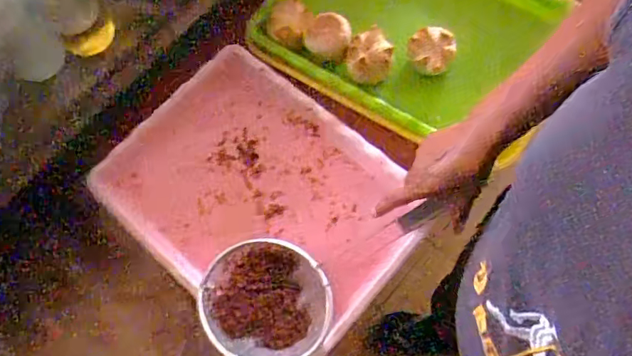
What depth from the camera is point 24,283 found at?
0.587 m

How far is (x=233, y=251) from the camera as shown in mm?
600

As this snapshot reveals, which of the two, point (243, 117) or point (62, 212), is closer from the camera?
point (62, 212)

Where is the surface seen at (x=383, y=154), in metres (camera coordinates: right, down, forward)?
(0.084, -0.029, 0.628)

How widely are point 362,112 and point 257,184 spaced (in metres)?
0.164

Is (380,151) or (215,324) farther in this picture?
(380,151)

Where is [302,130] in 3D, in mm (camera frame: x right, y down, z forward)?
(-18, -63, 672)

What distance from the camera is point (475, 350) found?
57.4 centimetres

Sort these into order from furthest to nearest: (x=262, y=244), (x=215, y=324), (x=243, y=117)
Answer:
(x=243, y=117) > (x=262, y=244) > (x=215, y=324)

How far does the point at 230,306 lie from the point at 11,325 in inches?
10.08

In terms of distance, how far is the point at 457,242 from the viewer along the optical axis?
1.891ft

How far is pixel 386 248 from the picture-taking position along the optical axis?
0.599 meters

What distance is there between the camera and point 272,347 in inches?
21.84

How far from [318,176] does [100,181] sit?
27.4 cm

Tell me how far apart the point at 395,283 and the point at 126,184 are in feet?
1.177

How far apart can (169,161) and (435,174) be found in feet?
1.135

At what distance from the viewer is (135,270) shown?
62.2 cm

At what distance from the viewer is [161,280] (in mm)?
620

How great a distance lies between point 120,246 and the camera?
2.047 feet

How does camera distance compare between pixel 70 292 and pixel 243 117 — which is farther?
pixel 243 117

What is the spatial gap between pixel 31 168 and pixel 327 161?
0.359 m

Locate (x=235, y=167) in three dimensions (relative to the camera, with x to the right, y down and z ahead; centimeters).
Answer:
(-10.6, -1.4, 67.0)

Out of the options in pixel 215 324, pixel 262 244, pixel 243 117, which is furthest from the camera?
pixel 243 117
